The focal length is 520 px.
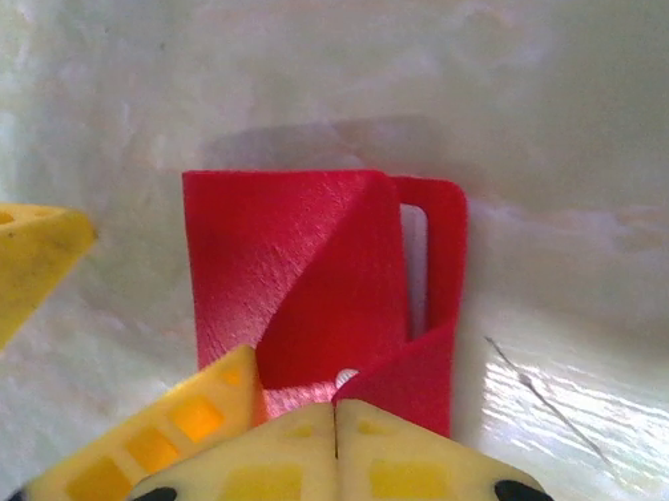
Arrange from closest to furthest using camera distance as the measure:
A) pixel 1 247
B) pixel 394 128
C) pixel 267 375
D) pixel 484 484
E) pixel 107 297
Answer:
pixel 484 484 → pixel 394 128 → pixel 267 375 → pixel 1 247 → pixel 107 297

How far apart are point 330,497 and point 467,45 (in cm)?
9.3

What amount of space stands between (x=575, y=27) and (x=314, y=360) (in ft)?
0.315

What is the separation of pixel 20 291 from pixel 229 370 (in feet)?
0.333

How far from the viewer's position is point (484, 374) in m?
0.125

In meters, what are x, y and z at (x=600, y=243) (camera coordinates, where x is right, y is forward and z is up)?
(0.054, 0.106, 0.001)

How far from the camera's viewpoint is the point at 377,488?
0.070m

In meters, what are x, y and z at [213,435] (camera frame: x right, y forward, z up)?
(-0.027, 0.115, -0.040)

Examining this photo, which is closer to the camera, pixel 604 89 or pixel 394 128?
pixel 604 89

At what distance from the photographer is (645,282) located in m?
0.103

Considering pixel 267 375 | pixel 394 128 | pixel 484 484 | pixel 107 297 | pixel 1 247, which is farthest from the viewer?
pixel 107 297

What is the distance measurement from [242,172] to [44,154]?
0.115 metres

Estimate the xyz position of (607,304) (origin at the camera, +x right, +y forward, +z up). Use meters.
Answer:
(0.056, 0.108, -0.011)

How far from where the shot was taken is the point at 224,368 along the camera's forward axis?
130mm

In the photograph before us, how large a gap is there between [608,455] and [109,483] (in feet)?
0.340

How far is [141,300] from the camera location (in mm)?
190

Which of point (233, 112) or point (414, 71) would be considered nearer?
point (414, 71)

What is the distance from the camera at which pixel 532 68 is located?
0.343 feet

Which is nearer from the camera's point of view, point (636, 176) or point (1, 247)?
point (636, 176)

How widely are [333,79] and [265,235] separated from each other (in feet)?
0.143

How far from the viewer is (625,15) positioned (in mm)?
94

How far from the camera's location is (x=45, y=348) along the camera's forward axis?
0.776ft

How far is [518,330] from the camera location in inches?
4.67
